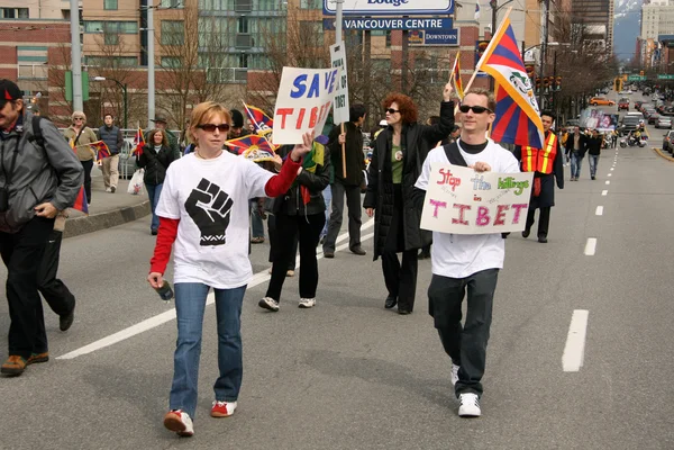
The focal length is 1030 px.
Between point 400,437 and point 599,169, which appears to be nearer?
point 400,437

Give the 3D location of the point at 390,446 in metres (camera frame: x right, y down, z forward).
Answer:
(0.27, 1.11, 5.16)

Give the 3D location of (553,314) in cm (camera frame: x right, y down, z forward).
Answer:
(191, 79, 907)

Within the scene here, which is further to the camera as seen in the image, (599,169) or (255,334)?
(599,169)

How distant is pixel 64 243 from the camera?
14.6 metres

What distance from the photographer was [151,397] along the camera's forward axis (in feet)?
19.9

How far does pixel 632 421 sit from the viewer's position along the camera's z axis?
5652 mm

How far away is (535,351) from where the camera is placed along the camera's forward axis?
24.5 ft

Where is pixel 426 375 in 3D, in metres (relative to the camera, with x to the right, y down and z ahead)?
(0.58, 0.98, 6.69)

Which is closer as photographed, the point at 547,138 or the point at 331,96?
the point at 331,96

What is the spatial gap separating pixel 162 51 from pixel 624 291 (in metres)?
58.9

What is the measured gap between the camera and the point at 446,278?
5.81 m

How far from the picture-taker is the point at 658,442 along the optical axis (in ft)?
17.3

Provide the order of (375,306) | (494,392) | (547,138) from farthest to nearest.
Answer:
(547,138), (375,306), (494,392)

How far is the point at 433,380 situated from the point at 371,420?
3.34 ft

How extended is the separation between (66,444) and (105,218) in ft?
40.1

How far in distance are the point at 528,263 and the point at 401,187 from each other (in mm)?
4277

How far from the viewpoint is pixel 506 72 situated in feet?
24.3

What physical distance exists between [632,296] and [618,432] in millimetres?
4921

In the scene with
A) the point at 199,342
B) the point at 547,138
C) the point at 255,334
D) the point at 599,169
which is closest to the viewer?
the point at 199,342

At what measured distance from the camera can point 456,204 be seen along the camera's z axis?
19.2ft

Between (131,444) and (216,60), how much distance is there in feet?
194

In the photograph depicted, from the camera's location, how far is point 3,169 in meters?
6.55
